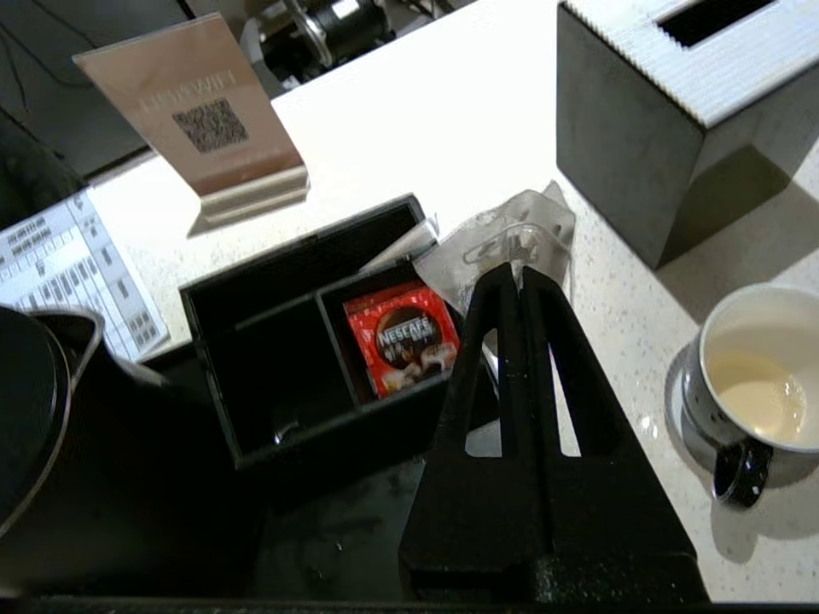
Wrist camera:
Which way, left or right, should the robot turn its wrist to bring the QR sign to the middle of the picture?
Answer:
left
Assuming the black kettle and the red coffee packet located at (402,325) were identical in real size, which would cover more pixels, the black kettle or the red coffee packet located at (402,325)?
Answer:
the black kettle
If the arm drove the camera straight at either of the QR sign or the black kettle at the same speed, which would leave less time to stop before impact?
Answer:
the black kettle
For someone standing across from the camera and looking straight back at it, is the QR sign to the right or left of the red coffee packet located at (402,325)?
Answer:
right
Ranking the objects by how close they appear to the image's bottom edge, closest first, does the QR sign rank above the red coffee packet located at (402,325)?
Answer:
no
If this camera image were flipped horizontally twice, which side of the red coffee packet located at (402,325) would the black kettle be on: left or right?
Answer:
left
